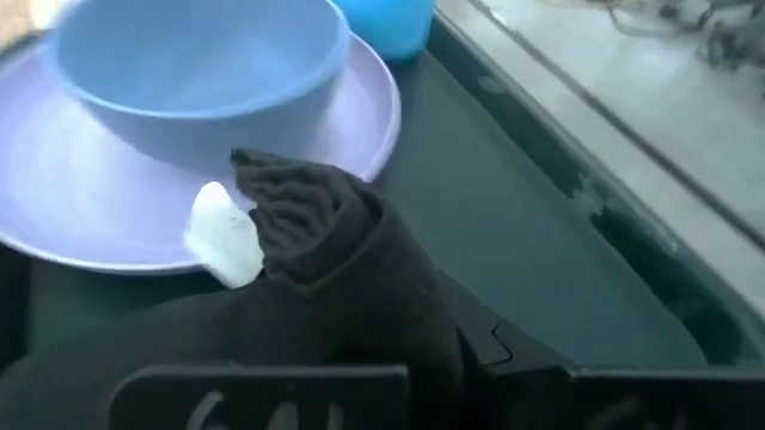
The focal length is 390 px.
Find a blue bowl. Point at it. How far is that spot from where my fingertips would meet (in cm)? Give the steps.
Where the fingertips would meet: at (423, 284), depth ≈ 10.9 cm
Blue bowl: at (203, 75), depth ≈ 27.0 cm
Ahead = object depth − fingertip depth = 27.0 − 10.9 = 16.1 cm
Right of the fingertips ≈ -13.8 cm
Down from the fingertips ≈ -11.8 cm
Total distance = √(ahead² + right² + down²) = √(16.1² + (-13.8)² + (-11.8)²) = 24.3 cm
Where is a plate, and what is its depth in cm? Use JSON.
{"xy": [97, 202], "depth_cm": 22.0}
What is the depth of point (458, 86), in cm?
34.1
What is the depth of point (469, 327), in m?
0.071
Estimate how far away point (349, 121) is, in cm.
26.0
